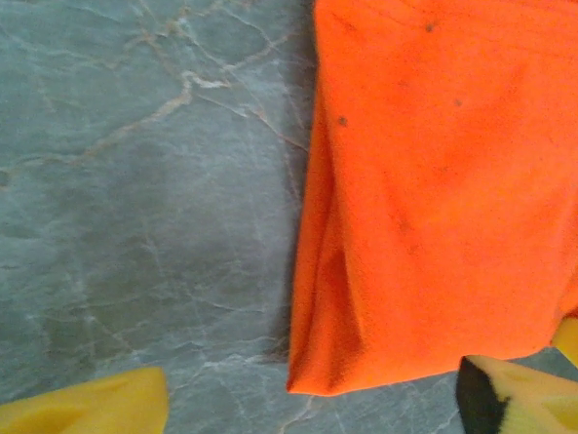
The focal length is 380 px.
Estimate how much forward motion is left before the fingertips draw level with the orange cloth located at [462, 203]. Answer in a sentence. The gripper's remaining advance to be level with the orange cloth located at [462, 203] is 7.3 cm.
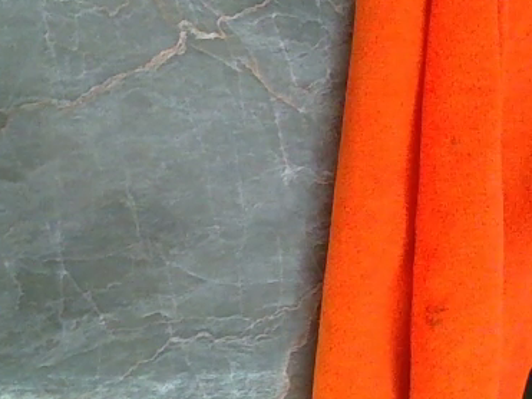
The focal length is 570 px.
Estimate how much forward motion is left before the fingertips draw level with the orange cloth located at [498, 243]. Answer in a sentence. The gripper's remaining advance to be level with the orange cloth located at [498, 243] is 8.7 cm.
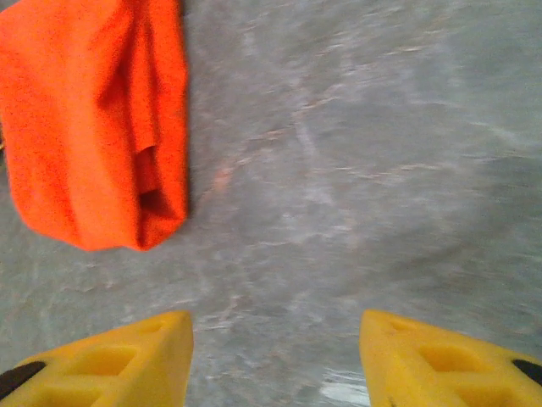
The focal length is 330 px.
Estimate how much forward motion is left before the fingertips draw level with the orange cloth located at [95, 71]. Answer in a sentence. The gripper's remaining advance to be level with the orange cloth located at [95, 71] is 13.1 cm.
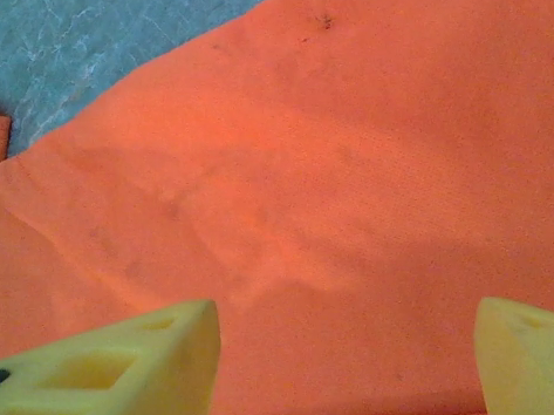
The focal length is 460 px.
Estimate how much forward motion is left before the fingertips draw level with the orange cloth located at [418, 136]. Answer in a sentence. The gripper's remaining advance to be level with the orange cloth located at [418, 136] is 10.3 cm.
